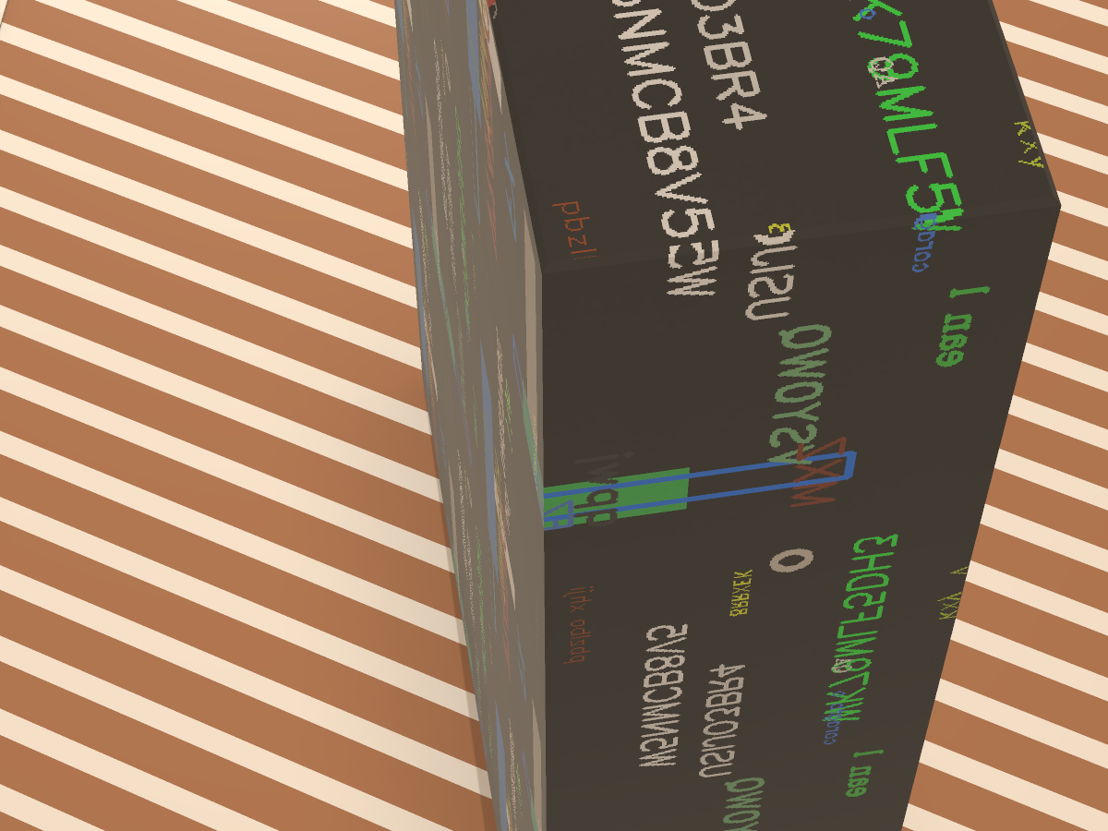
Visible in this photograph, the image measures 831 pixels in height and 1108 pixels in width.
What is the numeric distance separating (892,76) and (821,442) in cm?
4.7

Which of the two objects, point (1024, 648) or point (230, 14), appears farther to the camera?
point (230, 14)

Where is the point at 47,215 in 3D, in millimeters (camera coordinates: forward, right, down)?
(636, -120, -48)

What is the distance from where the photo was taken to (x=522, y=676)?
399 millimetres

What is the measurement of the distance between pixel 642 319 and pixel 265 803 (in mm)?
289

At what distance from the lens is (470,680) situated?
56.7 cm

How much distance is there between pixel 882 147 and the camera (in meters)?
0.285

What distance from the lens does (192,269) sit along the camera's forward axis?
62.7 centimetres

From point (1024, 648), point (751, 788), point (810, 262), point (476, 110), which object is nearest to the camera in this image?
point (810, 262)

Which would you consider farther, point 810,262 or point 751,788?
point 751,788

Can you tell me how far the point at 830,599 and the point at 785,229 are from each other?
0.265 feet

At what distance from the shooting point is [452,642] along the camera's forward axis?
0.572 meters

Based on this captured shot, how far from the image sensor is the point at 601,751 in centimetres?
37.2

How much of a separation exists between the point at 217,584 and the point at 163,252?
0.092m

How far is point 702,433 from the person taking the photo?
308 millimetres

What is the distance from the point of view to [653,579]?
0.334 metres

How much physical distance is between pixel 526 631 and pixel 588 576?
0.046 m

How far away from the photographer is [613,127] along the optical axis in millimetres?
286

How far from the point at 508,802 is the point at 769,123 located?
0.228m

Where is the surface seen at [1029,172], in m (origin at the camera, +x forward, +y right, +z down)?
(0.283, 0.050, -0.026)

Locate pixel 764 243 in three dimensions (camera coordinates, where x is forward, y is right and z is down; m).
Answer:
(0.279, 0.022, -0.018)

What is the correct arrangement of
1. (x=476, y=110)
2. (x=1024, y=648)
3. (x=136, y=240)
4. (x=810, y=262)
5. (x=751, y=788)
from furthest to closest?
(x=136, y=240) > (x=1024, y=648) > (x=751, y=788) > (x=476, y=110) > (x=810, y=262)

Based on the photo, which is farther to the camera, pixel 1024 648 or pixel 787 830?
pixel 1024 648
